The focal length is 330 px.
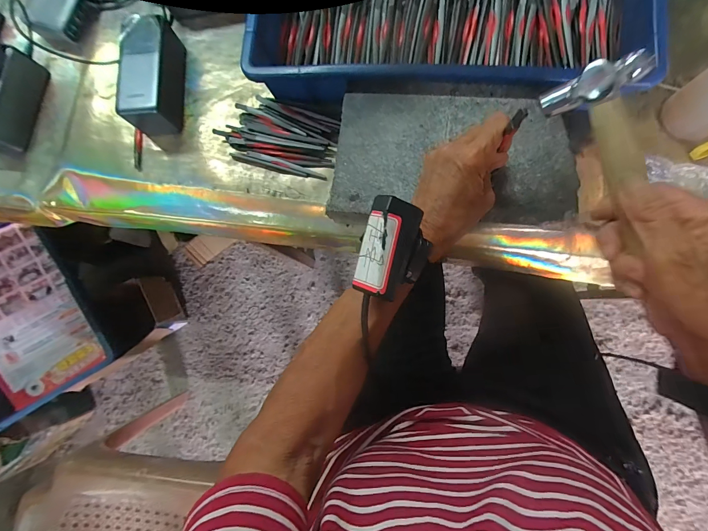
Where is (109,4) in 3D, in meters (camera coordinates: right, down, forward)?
(-0.331, -0.355, 0.448)

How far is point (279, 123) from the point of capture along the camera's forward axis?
1.299 ft

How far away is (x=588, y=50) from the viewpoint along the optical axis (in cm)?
34.7

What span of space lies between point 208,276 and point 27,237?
0.395 meters

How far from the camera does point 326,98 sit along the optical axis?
14.93 inches

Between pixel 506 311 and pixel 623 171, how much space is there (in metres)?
0.235

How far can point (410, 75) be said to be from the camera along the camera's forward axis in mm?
339

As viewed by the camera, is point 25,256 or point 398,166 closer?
point 398,166

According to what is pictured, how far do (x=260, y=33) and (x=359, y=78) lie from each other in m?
0.127

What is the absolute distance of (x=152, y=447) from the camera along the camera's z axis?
89.8cm

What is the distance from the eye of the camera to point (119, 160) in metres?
0.415

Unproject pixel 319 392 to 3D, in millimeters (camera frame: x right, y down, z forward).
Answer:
(-25, 92, 244)

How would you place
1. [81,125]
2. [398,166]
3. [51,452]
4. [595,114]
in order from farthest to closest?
[51,452], [81,125], [398,166], [595,114]

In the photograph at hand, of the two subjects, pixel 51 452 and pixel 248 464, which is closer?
pixel 248 464

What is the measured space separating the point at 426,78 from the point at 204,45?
1.014 ft

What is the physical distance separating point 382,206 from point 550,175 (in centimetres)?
20.9

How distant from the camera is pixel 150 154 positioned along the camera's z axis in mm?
419

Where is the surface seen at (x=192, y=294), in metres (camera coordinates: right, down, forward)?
(-0.460, 0.083, 0.955)

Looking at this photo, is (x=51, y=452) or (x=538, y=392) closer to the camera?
(x=538, y=392)

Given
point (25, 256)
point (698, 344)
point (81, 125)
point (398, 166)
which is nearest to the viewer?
point (698, 344)

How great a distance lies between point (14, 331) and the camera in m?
0.759

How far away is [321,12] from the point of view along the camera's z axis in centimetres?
38.3

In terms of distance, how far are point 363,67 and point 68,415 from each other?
1074 mm
